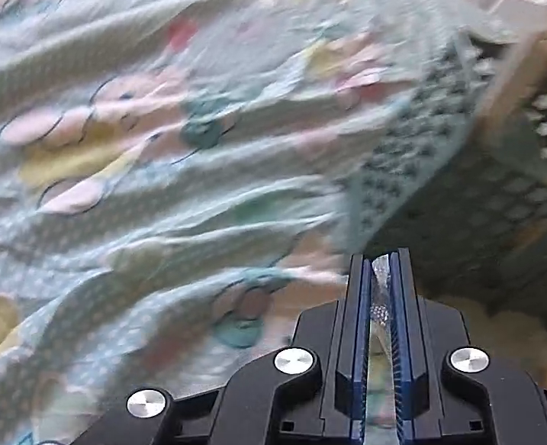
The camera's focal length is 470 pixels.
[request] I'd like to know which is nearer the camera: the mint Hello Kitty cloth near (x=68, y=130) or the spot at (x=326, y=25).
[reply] The mint Hello Kitty cloth near (x=68, y=130)
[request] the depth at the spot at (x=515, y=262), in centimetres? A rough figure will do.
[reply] 24 centimetres
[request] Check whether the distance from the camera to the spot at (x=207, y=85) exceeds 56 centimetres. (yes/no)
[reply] No
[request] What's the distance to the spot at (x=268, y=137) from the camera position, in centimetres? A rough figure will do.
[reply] 28 centimetres
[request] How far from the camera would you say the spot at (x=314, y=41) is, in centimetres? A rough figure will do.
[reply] 36 centimetres
